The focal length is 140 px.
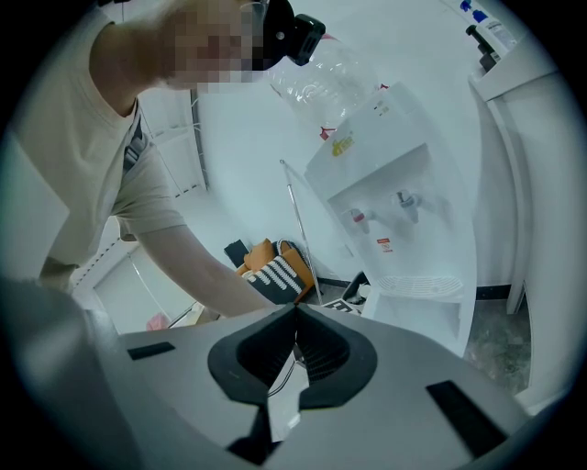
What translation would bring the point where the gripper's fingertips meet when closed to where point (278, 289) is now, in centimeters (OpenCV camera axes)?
(-12.6, 36.4, 94.8)

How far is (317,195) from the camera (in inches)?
14.09

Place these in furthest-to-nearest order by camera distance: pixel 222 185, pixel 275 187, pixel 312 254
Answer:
pixel 222 185, pixel 312 254, pixel 275 187

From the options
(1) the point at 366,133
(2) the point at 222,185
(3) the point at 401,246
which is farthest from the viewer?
(2) the point at 222,185

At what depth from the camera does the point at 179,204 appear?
9.060 ft

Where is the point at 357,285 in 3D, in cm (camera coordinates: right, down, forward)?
(38.3, 29.7, 79.1)

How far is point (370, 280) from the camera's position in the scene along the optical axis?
0.398 m

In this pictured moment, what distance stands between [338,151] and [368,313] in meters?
0.525

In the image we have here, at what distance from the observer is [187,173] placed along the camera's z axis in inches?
91.31

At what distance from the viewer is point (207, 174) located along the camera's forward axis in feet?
8.057

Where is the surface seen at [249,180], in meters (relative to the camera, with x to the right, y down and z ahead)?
(-0.453, -0.554, 1.269)

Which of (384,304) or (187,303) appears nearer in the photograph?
(384,304)

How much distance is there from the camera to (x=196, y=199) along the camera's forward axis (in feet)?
9.552

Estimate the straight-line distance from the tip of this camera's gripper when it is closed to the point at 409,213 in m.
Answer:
0.233

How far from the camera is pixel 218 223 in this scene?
116.72 inches

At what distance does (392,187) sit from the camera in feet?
0.736

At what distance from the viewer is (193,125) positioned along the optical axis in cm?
136.4

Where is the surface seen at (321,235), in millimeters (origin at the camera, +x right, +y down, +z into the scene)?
(181, -10, 944)

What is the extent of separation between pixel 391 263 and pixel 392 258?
2.0 cm

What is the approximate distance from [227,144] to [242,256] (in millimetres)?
2048

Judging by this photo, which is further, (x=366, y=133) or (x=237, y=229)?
(x=237, y=229)

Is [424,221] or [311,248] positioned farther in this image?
[311,248]

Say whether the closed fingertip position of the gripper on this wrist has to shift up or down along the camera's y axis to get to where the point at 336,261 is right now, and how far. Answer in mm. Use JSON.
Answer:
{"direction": "down", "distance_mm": 125}

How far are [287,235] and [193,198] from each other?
301.5cm

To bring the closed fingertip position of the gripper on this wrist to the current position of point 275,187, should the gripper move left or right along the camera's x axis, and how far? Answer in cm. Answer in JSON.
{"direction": "left", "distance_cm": 14.2}

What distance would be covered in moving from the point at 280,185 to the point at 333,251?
604 millimetres

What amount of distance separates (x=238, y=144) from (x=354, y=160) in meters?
1.208
